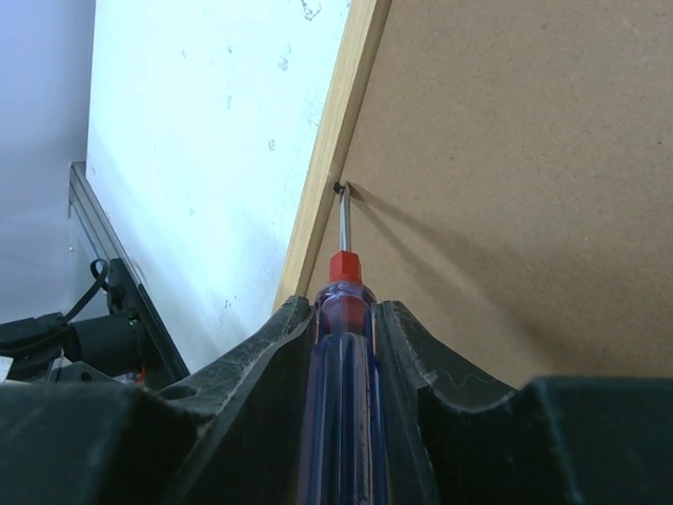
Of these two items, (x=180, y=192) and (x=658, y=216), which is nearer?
(x=658, y=216)

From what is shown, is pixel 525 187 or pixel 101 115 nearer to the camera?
pixel 525 187

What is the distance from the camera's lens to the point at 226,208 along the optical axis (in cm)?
33.1

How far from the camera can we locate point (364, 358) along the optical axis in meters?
0.124

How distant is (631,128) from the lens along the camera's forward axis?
0.132 meters

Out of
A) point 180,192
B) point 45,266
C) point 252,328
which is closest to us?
point 252,328

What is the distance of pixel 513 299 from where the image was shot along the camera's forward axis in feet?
0.553

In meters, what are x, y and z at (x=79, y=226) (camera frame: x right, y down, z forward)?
(-0.351, -0.035, 0.633)

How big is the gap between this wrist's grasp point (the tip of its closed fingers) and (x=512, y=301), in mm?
67

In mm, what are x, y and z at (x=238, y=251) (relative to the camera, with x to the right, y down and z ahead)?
(-69, 0, 326)

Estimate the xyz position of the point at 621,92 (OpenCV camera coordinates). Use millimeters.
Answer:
(86, -48, 133)

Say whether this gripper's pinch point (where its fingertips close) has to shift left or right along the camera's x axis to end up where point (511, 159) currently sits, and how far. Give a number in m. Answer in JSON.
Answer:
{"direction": "right", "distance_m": 0.061}

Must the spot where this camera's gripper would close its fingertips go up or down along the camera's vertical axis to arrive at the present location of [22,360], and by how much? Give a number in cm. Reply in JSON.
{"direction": "down", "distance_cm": 7.0}

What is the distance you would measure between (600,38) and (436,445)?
137 millimetres

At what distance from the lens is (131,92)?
0.442 metres

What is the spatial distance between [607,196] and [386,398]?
9.5 cm

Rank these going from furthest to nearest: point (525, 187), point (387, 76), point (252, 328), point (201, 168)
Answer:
point (201, 168) → point (252, 328) → point (387, 76) → point (525, 187)

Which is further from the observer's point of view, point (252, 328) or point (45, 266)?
point (45, 266)

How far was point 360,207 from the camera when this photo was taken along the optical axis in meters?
0.226

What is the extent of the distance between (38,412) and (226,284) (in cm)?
31.9

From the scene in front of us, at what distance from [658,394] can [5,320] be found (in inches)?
33.74

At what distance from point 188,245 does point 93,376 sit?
13.0cm

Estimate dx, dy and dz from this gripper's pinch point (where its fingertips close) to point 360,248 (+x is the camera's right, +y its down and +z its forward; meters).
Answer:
(0.009, -0.020, 0.080)

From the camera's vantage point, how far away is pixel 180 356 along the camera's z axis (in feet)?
1.421

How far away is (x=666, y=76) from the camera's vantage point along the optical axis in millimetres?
124

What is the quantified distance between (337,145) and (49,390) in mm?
205

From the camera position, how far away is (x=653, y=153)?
0.423 ft
